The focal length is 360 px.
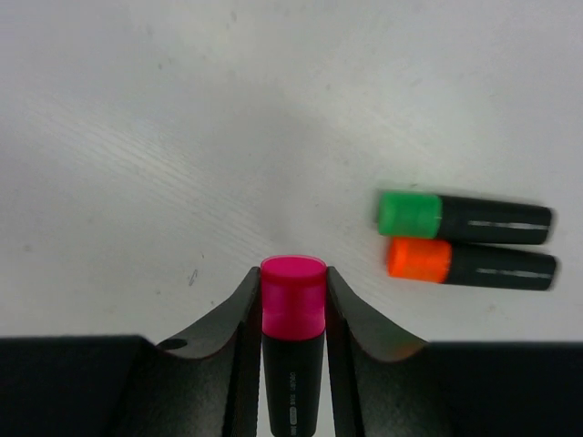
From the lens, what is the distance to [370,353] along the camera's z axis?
0.06m

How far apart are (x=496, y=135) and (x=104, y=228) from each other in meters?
0.23

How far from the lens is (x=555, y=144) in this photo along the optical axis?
0.20 metres

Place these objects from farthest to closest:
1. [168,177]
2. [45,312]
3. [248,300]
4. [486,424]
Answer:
[45,312] → [168,177] → [248,300] → [486,424]

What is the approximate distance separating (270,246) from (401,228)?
0.252ft

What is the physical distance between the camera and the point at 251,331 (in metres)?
0.09

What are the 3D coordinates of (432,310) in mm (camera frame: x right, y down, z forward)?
(86, 56, 229)

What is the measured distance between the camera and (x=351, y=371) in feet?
0.23

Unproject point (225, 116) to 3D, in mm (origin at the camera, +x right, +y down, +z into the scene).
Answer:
(-40, -58, 194)

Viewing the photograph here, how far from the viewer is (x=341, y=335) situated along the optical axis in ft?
0.28

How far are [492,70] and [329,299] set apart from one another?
0.524 feet

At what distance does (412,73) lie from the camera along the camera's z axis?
18.9 cm

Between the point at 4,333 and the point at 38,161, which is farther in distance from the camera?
the point at 4,333

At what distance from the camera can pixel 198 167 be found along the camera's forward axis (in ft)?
0.66

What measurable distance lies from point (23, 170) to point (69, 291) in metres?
0.08

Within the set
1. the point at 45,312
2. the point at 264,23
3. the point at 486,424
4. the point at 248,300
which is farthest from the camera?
the point at 45,312

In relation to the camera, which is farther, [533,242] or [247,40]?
[533,242]

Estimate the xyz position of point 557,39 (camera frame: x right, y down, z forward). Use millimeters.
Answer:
(135, -96, 185)

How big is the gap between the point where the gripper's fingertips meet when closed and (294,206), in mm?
66

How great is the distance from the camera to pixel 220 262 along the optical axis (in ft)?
0.71

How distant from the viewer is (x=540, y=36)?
18.4 cm

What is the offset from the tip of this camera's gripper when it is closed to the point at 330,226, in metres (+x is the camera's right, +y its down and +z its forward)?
(0.020, -0.017, 0.063)

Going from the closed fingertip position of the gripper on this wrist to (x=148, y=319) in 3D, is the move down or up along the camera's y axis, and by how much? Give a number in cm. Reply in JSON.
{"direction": "down", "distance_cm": 4.3}

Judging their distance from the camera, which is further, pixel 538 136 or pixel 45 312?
pixel 45 312

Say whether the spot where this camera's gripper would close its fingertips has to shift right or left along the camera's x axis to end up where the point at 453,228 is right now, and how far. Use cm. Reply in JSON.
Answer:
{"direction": "right", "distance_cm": 8.7}

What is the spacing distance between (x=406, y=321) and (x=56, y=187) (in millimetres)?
228

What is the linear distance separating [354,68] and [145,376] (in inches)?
7.30
